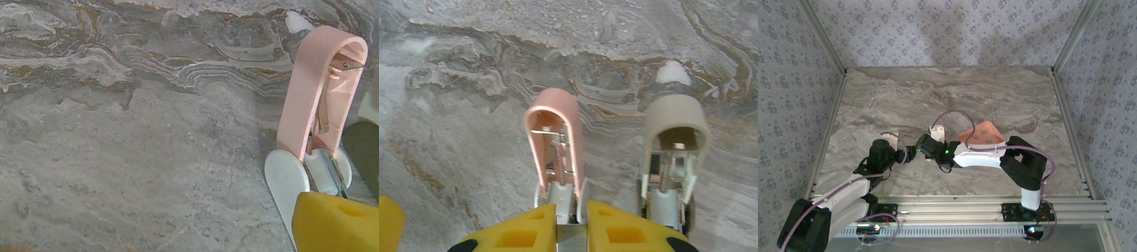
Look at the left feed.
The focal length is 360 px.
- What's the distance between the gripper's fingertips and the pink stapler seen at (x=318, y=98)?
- About 8.7 cm.
